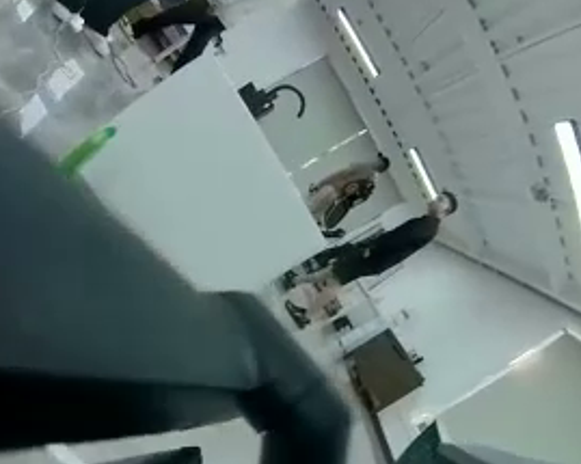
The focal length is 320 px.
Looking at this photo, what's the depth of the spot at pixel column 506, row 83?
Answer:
It's about 271.9cm away.
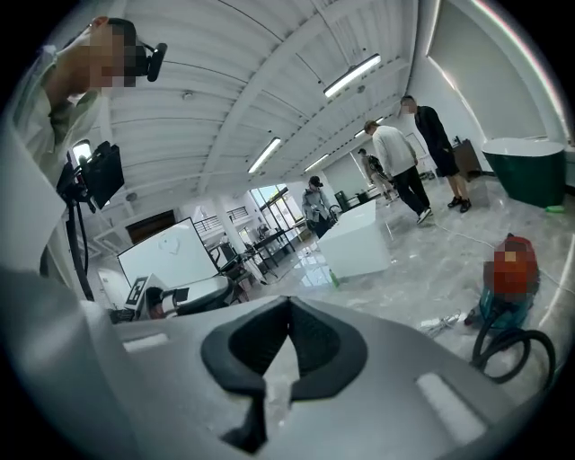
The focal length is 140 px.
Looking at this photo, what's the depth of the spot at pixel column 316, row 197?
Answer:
It's about 240.1cm away.
